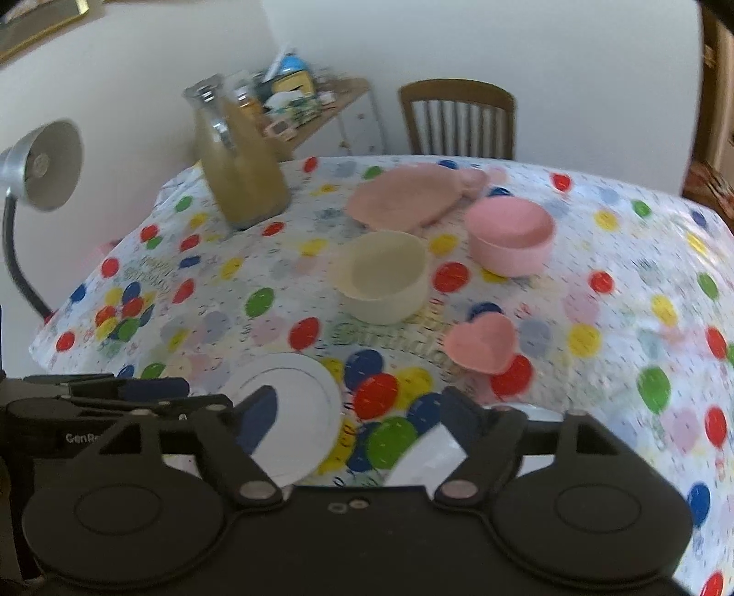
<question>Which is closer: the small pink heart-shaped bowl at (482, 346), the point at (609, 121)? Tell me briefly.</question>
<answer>Should be the small pink heart-shaped bowl at (482, 346).</answer>
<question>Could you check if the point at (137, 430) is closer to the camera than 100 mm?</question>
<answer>yes</answer>
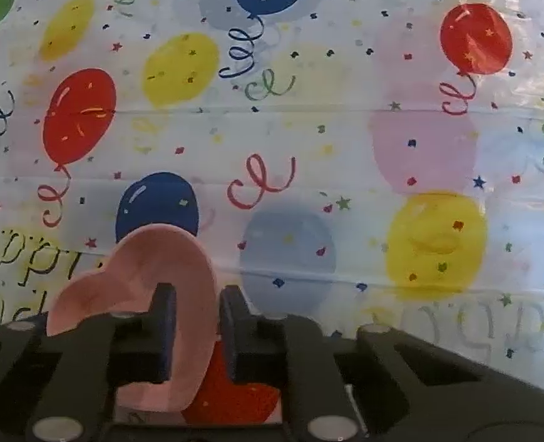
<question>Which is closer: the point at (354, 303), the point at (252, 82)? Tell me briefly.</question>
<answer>Should be the point at (354, 303).</answer>
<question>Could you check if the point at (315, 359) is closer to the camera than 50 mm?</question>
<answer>no</answer>
